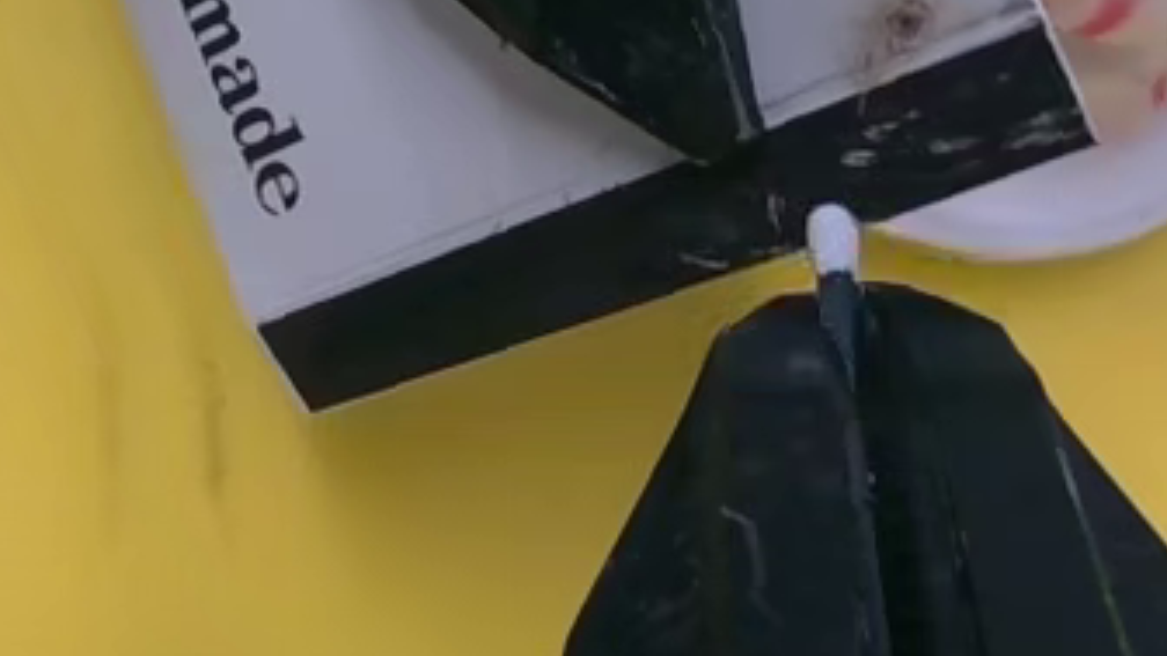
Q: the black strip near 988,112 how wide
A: 1.0 cm
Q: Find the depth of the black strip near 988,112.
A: 10.8 cm
